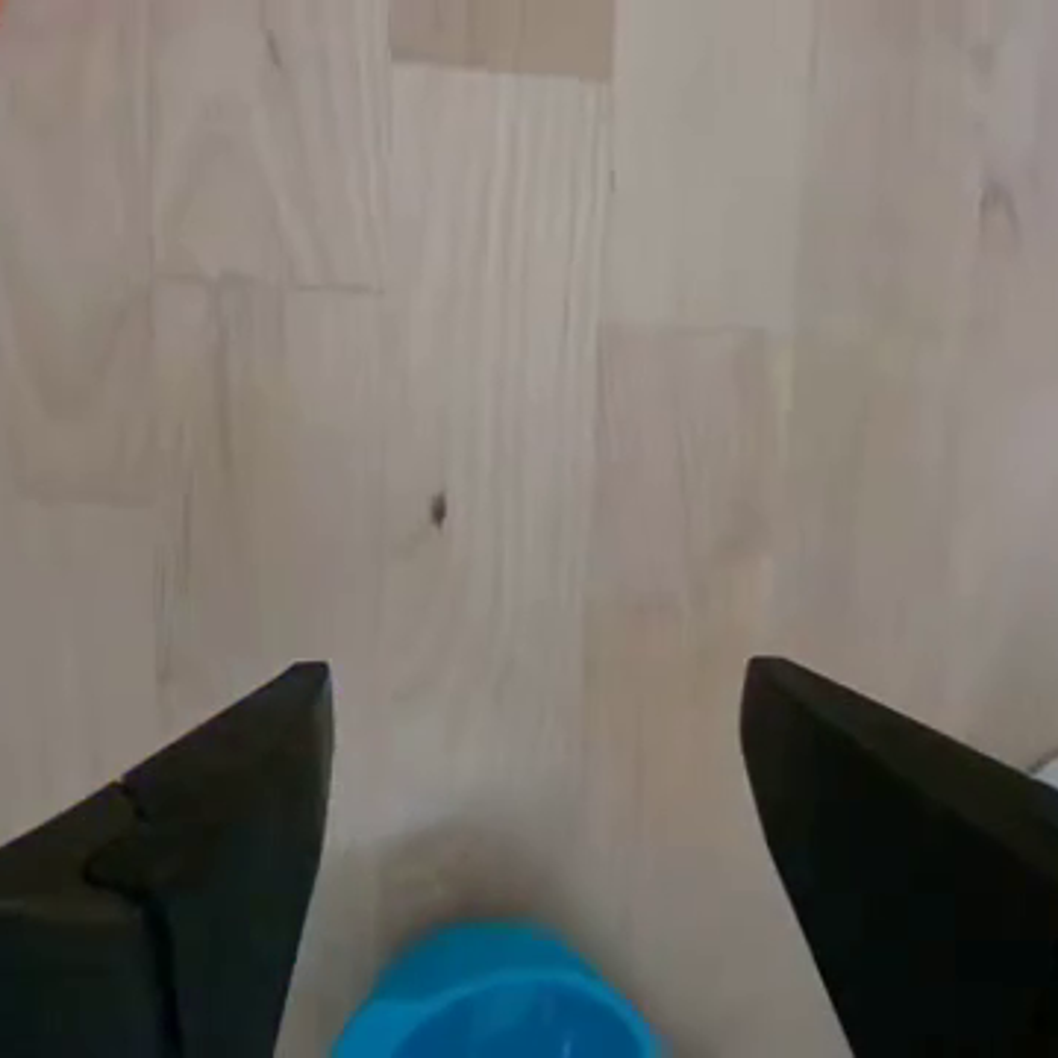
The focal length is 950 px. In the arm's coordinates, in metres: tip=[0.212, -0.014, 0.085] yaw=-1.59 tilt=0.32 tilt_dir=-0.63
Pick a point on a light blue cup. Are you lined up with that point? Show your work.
Light blue cup: pixel (492, 974)
Spot straight below the gripper: (409, 578)
Offset right in the picture ≈ 0.011 m
Offset up in the picture ≈ -0.073 m
Picture right, in the arm's axes = (cos(yaw), sin(yaw)) = (cos(-1.59), sin(-1.59)) = (-0.019, -1.000)
Picture up, in the arm's axes = (-sin(yaw), cos(yaw)) = (1.000, -0.019)
Move = offset right · picture right + offset up · picture up = 0.011 · (-0.019, -1.000) + (-0.073) · (1.000, -0.019) = (-0.073, -0.010) m
Target = tip + move = (0.212, -0.014) + (-0.073, -0.010) = (0.139, -0.024) m
Length of the move = √((-0.073)² + (-0.010)²) = 0.074 m
Lined up (within 0.02 m)? 0.074 ≥ 0.02, so no
